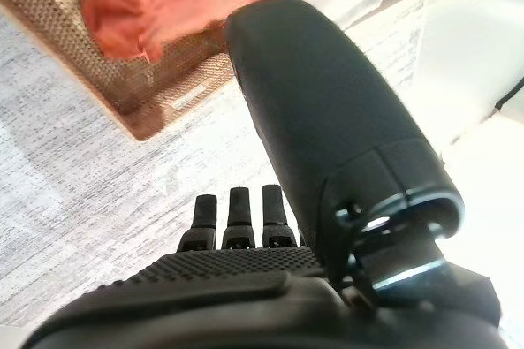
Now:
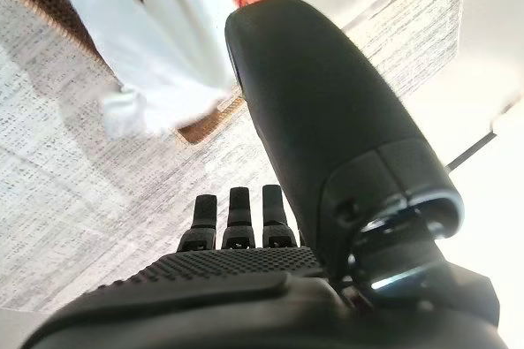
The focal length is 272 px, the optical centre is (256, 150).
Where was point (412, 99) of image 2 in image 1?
hidden
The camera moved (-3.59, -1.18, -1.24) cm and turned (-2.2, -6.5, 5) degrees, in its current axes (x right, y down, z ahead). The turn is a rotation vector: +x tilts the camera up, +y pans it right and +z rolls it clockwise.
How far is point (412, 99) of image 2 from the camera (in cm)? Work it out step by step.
In image 1: hidden, so can't triangulate
Depth ≈ 161.1 cm
